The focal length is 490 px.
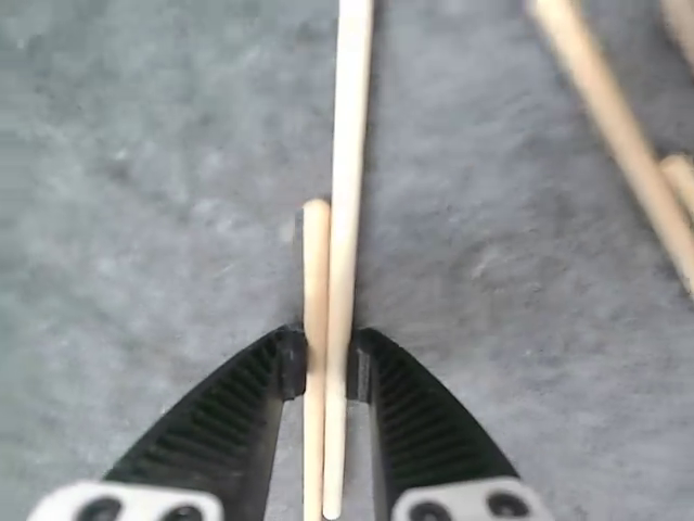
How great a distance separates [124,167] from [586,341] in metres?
0.12

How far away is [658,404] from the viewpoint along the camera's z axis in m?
0.13

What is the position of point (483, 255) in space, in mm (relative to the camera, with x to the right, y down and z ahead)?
(29, -1, 112)

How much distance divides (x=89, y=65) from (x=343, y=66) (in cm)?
4.8

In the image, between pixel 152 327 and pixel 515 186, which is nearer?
pixel 515 186

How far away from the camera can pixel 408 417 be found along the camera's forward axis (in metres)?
0.10

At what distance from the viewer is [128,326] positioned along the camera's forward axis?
0.13m

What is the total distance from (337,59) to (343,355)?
2.77 inches

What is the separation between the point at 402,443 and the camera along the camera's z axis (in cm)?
9.2

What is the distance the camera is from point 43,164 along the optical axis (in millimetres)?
104

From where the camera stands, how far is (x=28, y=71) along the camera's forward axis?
0.308 ft

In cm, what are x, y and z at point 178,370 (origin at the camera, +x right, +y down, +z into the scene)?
(-4.9, 3.0, 13.4)

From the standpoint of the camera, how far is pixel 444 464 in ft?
0.29

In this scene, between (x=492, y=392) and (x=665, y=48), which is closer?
(x=665, y=48)

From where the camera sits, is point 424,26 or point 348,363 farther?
point 348,363

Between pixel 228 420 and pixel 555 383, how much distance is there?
0.09 metres

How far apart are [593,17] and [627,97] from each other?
0.02 meters

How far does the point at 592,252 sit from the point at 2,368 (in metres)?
0.16

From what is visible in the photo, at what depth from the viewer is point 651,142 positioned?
9.7cm

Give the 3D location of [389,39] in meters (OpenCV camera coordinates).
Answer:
(0.006, -0.041, 0.090)

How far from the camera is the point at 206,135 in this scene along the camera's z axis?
0.327 ft
